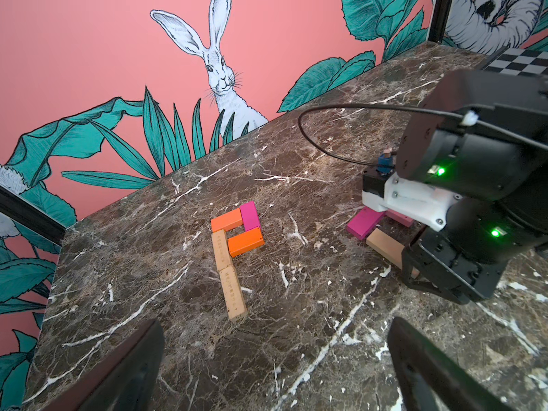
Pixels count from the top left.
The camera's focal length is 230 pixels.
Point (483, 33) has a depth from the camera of 612 millimetres.
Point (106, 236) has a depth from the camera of 515 millimetres.
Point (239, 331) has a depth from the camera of 328 millimetres.
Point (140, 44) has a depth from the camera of 454 millimetres.
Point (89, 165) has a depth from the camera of 538 millimetres.
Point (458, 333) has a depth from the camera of 267 millimetres.
